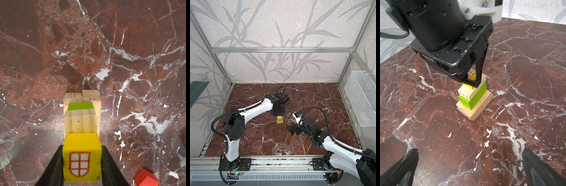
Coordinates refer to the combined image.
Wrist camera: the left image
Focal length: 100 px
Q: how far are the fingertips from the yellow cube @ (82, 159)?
18mm
